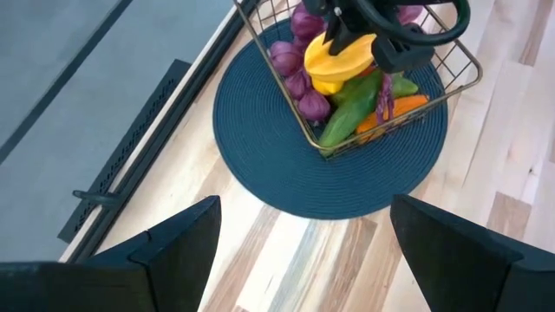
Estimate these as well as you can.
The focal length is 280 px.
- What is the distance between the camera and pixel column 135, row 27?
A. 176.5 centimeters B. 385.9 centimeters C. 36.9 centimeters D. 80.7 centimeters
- A
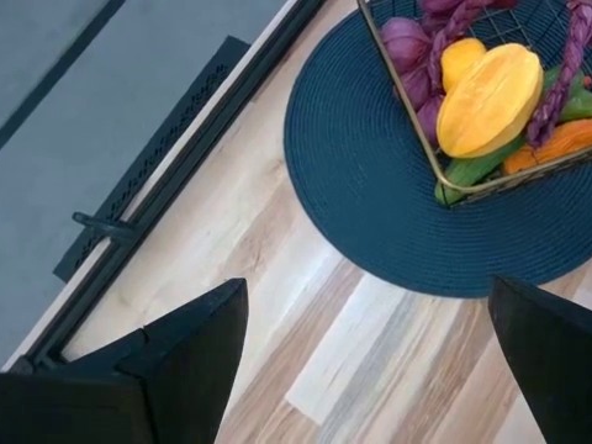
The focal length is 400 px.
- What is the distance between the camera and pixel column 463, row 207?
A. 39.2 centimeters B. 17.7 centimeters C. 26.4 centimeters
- A
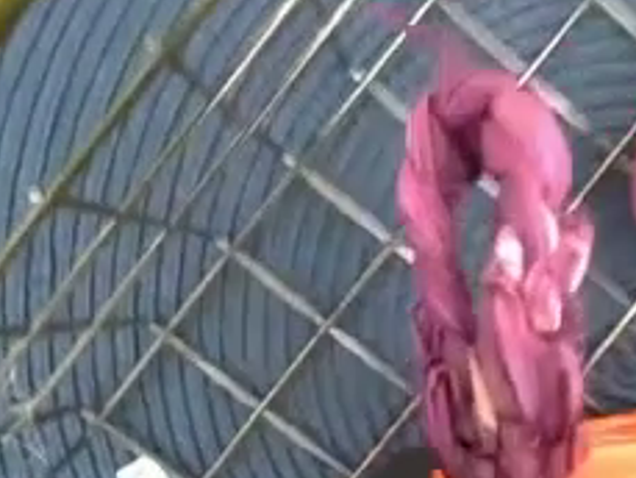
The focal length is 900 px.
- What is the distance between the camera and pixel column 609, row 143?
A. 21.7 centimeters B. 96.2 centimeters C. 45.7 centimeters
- A
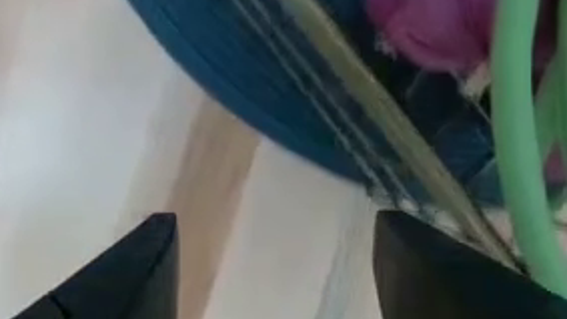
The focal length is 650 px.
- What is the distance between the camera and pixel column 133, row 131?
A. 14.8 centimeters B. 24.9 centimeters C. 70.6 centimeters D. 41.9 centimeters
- B
